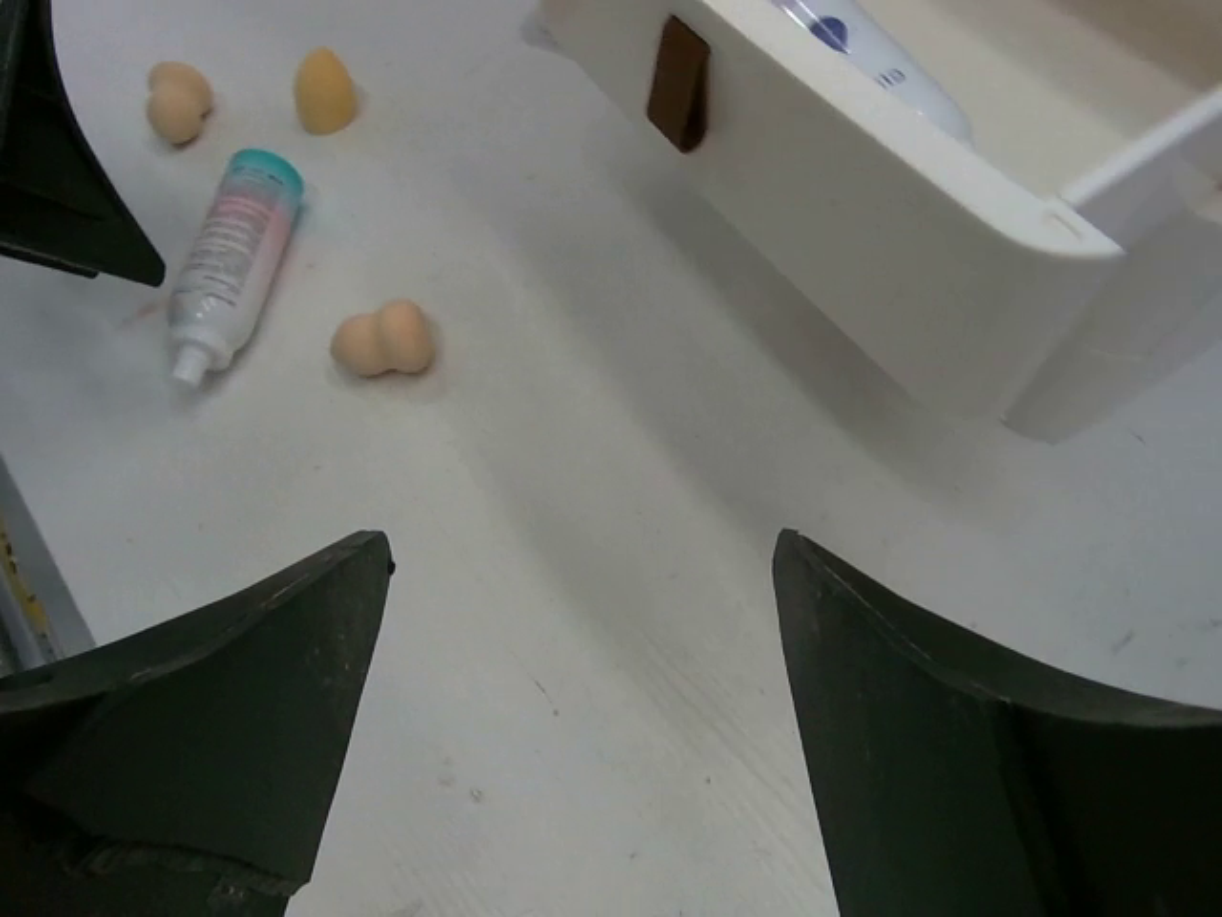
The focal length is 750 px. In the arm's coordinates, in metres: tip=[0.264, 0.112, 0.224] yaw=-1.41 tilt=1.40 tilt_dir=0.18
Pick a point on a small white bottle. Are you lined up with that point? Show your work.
Small white bottle: pixel (218, 297)
Spot straight below the gripper: (622, 734)
Gap right in the picture ~ -0.224 m
Gap up in the picture ~ 0.224 m
Picture right, in the arm's axes = (cos(yaw), sin(yaw)) = (cos(-1.41), sin(-1.41)) = (0.160, -0.987)
Picture up, in the arm's axes = (-sin(yaw), cos(yaw)) = (0.987, 0.160)
Move = gap right * picture right + gap up * picture up = -0.224 * (0.160, -0.987) + 0.224 * (0.987, 0.160) = (0.185, 0.257) m
New position = tip + move = (0.264, 0.112) + (0.185, 0.257) = (0.449, 0.369) m
Length of the move = sqrt(0.185**2 + 0.257**2) = 0.317 m
Lined up (within 0.02 m)? 0.317 >= 0.02, so no
